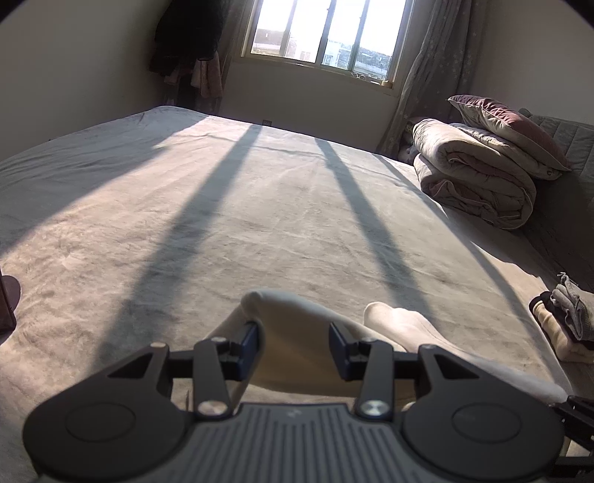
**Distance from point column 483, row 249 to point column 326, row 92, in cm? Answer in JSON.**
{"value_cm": 205.1}

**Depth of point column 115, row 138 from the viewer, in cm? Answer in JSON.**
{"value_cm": 77.7}

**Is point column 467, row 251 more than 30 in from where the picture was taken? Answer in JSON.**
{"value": false}

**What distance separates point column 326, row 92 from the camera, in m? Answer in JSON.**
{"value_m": 2.079}

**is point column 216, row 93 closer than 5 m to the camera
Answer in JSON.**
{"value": true}

